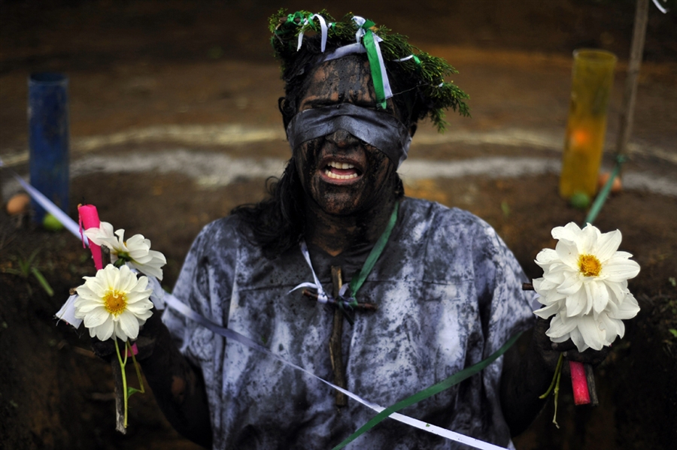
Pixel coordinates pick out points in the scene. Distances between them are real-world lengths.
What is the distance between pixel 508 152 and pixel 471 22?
4624 mm

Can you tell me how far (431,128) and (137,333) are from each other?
16.9 ft

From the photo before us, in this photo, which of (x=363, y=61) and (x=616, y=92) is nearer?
(x=363, y=61)

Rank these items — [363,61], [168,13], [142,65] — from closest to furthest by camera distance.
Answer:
[363,61], [142,65], [168,13]

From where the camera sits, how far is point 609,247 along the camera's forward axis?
93.1 inches

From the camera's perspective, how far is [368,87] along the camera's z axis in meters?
2.82

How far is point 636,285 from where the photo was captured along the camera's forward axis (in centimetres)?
432

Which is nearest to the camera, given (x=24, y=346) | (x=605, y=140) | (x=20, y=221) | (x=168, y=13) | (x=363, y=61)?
(x=363, y=61)

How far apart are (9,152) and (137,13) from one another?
16.1 feet

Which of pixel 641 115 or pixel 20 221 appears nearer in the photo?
pixel 20 221

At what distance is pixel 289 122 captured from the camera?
3021 millimetres

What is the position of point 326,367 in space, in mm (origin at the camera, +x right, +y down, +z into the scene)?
(-50, 575, 2955)

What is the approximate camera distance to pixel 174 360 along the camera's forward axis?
9.75ft

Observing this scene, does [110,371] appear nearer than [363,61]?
No

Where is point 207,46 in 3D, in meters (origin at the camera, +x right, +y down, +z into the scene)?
(-1.77, -2.42, 9.94)

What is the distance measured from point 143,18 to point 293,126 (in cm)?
860

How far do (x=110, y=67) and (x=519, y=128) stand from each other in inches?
198

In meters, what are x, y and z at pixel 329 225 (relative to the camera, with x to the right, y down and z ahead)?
(-0.04, 0.00, 3.04)

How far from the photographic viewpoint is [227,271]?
310cm

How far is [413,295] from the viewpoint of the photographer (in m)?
2.96

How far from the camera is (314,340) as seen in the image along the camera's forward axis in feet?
9.71

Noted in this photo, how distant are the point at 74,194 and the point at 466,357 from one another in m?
3.86

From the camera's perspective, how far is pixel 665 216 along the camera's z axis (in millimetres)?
5199
